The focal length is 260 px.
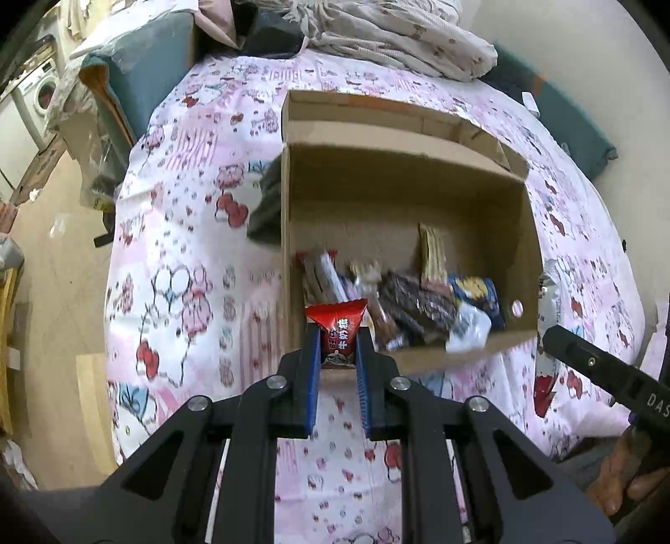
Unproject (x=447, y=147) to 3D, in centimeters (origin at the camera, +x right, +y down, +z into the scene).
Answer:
(13.6, -15.0, 27.4)

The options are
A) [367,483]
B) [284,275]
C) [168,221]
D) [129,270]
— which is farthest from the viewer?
[168,221]

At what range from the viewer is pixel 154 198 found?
0.30 metres

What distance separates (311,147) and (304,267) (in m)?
0.12

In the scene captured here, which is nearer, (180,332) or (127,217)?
(180,332)

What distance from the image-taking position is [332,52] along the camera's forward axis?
25.72 inches

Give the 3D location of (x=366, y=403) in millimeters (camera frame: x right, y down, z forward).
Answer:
(9, 41, 70)

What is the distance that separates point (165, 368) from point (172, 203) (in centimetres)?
22.1

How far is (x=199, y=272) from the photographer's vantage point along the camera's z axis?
0.883ft

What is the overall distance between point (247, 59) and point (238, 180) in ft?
1.77

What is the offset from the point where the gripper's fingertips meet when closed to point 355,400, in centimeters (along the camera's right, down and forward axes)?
(2.0, 10.2, 11.2)

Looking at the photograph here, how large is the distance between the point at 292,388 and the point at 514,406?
33.7cm

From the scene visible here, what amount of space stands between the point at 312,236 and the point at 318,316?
0.579ft

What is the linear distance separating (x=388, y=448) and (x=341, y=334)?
0.658 ft

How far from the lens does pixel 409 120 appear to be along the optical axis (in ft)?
1.14

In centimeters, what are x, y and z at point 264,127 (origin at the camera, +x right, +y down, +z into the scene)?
(-12.8, -24.9, 39.3)

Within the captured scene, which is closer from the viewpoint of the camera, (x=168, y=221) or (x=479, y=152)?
(x=168, y=221)

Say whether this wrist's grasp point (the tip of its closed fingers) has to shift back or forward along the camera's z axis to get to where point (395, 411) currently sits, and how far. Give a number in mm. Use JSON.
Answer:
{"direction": "back", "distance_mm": 64}

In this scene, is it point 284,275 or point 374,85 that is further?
point 374,85

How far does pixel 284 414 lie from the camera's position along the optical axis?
0.226 feet

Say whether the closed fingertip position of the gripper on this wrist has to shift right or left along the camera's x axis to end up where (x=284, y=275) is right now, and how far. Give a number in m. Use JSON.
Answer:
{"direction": "left", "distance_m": 0.035}

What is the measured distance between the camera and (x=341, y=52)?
645 millimetres

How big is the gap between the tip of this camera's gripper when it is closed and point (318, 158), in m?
0.15

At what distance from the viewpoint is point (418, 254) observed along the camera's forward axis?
1.001 feet

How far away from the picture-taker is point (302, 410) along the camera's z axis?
2.71 inches

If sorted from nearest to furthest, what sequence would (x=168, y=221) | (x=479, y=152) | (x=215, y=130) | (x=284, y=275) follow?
(x=284, y=275), (x=168, y=221), (x=479, y=152), (x=215, y=130)

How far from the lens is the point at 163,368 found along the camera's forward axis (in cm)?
21.0
